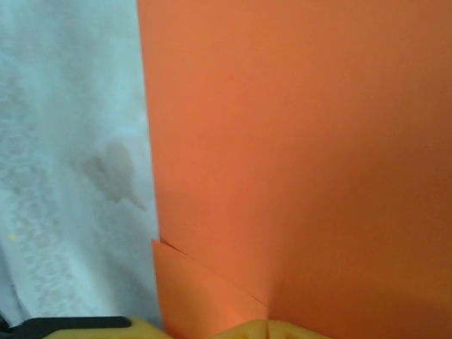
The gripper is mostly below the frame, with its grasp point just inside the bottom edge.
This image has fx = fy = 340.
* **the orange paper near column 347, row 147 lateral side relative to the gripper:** right
